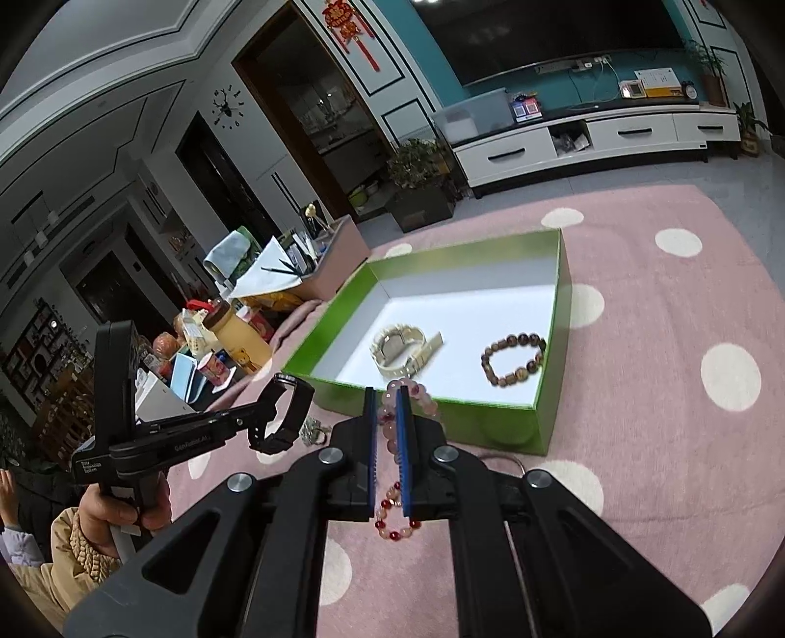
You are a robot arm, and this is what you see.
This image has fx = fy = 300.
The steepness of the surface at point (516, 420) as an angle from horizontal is 90°.
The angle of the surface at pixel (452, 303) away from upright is 89°.
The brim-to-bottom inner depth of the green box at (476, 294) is 0.073 m.
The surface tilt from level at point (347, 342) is 87°.
